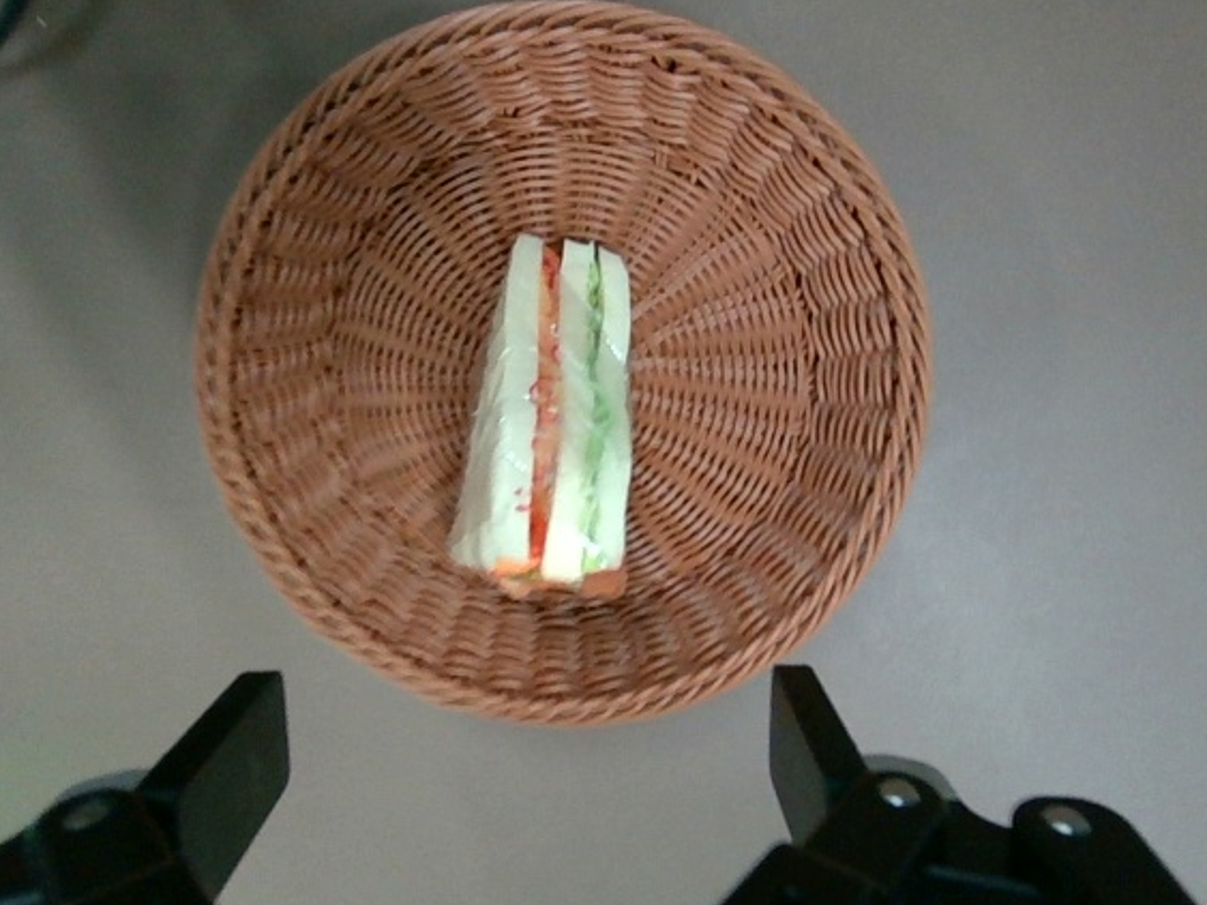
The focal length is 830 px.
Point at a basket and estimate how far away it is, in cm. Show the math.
Location: (354, 200)
Opposite edges: (196, 363), (929, 363)
Size in the image = 929 − 196 = 733 px
True size ≈ 28.8 cm
Depth = focal length × true size ÷ size in the image = 830 × 28.8 ÷ 733 = 32.6 cm
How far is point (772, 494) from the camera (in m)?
0.383
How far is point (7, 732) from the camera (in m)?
0.416
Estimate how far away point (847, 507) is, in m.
0.348
